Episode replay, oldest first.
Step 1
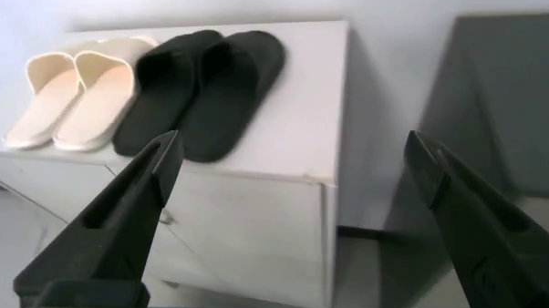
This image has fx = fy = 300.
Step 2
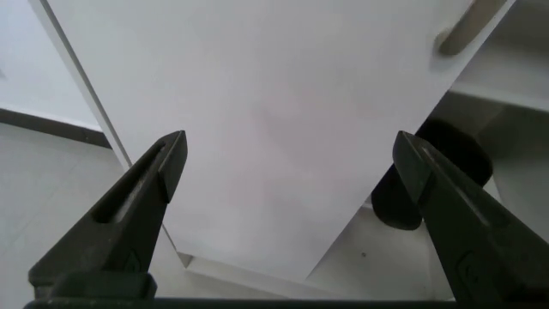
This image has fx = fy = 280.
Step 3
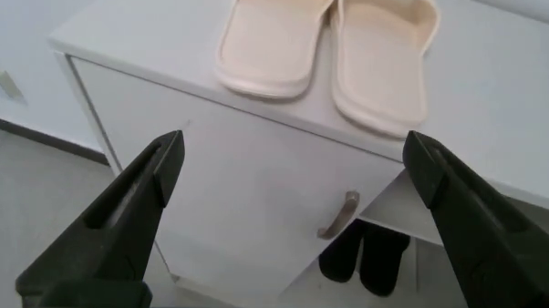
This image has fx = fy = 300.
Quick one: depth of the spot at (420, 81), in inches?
10.5
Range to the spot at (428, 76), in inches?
11.4
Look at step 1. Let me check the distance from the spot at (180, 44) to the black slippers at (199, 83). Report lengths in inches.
2.9
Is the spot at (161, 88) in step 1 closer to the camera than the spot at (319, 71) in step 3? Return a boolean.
false
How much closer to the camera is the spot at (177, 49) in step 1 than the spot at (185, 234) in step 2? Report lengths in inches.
5.5
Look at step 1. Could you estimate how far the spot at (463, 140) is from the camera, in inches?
14.8
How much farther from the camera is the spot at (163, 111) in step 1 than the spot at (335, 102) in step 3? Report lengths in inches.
5.2
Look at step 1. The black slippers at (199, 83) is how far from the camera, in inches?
15.3
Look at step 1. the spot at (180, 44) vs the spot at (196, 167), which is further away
spot at (180, 44)
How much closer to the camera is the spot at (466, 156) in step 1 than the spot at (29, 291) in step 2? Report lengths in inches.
7.3
